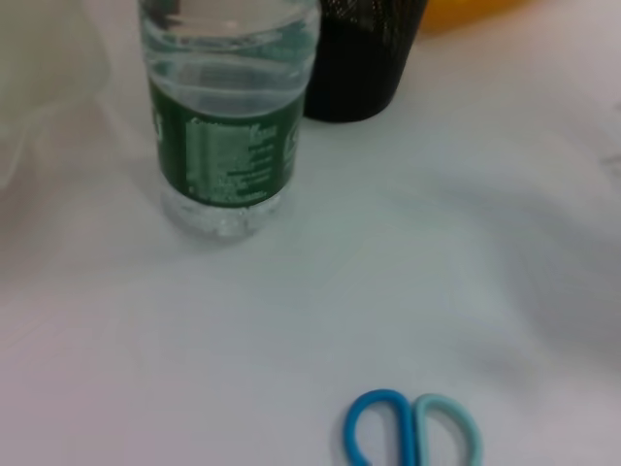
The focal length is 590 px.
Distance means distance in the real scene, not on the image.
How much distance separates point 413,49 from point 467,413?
0.742ft

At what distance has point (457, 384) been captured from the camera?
247 mm

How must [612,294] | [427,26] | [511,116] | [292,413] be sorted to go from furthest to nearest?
[427,26] → [511,116] → [612,294] → [292,413]

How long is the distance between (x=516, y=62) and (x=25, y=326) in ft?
1.032

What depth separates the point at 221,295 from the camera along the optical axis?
254mm

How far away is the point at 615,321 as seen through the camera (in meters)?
0.275

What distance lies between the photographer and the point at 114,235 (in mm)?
264

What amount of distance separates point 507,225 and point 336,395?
0.129 m

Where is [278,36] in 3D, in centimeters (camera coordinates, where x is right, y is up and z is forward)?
(-0.8, 6.3, 18.7)

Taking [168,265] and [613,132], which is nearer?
[168,265]

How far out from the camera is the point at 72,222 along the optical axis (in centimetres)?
26.4

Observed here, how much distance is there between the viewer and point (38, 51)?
1.032 ft

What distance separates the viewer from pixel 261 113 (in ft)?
0.680

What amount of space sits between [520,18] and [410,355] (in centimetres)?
26.6

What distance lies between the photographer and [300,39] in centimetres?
19.4

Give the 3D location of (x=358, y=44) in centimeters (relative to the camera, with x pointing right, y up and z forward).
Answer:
(2.6, 9.0, 27.9)

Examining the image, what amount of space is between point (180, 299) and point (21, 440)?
0.077 meters

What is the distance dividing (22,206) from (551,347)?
0.242 meters

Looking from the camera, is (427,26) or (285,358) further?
(427,26)

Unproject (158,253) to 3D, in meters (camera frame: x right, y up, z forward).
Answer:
(-0.064, -0.008, 0.261)

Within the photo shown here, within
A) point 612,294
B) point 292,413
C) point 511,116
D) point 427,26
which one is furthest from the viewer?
point 427,26

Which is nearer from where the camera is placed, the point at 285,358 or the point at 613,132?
the point at 285,358

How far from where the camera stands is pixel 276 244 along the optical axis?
0.896 ft
